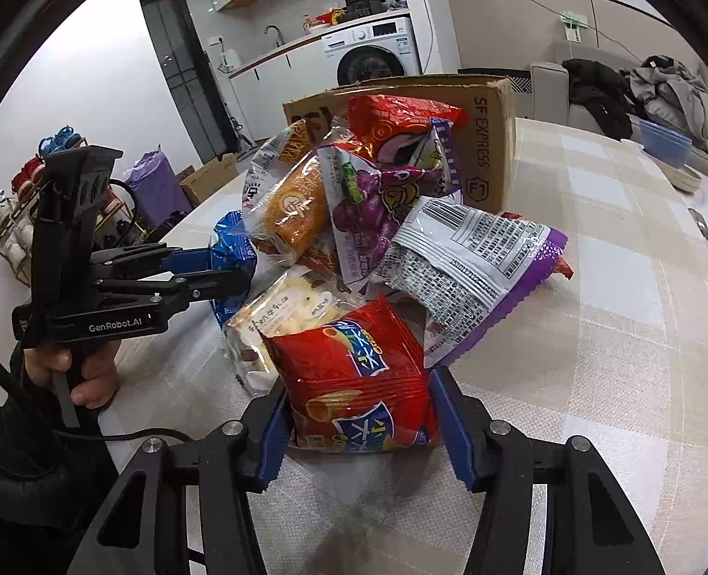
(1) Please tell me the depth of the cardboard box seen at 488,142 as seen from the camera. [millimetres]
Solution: 168
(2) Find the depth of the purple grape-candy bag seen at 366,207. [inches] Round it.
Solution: 6
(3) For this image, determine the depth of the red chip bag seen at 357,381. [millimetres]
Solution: 97
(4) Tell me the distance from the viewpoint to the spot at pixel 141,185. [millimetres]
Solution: 1130
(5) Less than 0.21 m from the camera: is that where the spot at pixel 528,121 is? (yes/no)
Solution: no
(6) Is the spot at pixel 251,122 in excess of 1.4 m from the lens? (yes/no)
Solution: yes
